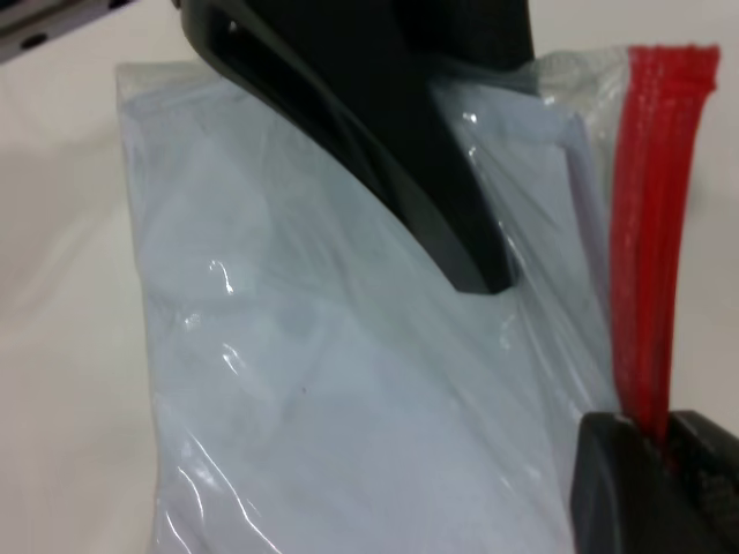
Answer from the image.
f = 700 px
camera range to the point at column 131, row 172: 34.4 cm
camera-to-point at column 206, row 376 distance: 29.7 cm
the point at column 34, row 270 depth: 34.1 cm
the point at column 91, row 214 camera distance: 34.2 cm
